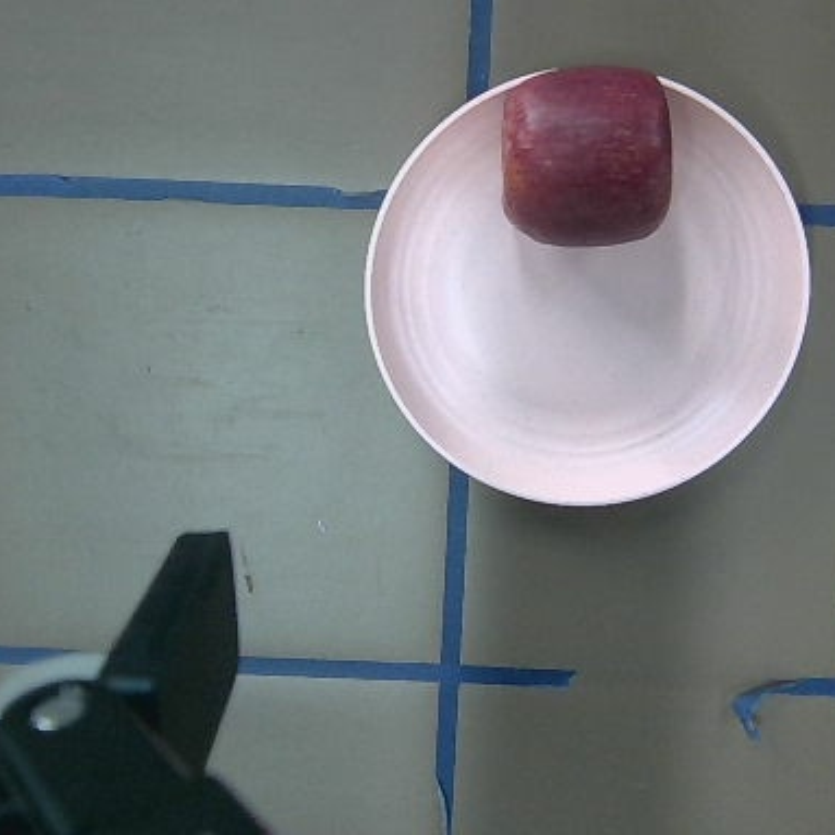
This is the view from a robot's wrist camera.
- What translation, sideways and vertical only, points the jaws at the dark red apple seen at (585,136), in inches? Round it.
- right by 1 inch, up by 2 inches
- I need the approach-axis distance from the fingertips to the wide pale pink plate seen at (581,376). (in inches) Round it.
- about 12 inches
- Is the wide pale pink plate seen at (581,376) positioned to the left or right of the gripper in this frame?
- right
- What's the approach distance from the fingertips to the dark red apple seen at (585,136), in inches? Round it.
- about 10 inches
